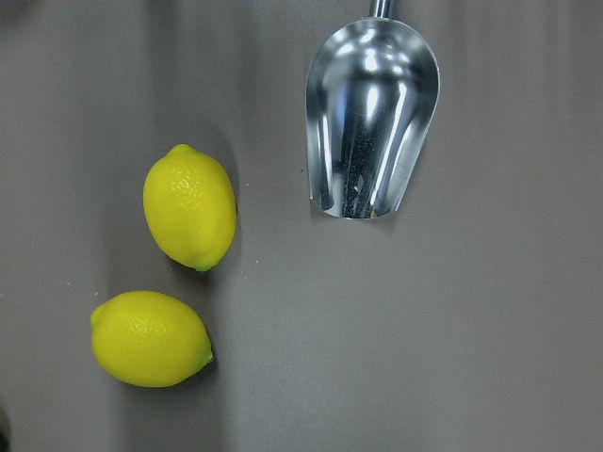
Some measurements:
### Estimate the camera's range to the metal scoop at (x=372, y=117). (Unit: centimeters) Leave out the unit.
32.7

### whats closer to the camera the spot at pixel (x=138, y=354) or the spot at pixel (x=493, y=423)
spot at pixel (x=138, y=354)

### how far away is the spot at pixel (x=136, y=112) from the camera in this shot
(Unit: centimeters) Leave out the unit.
35.5

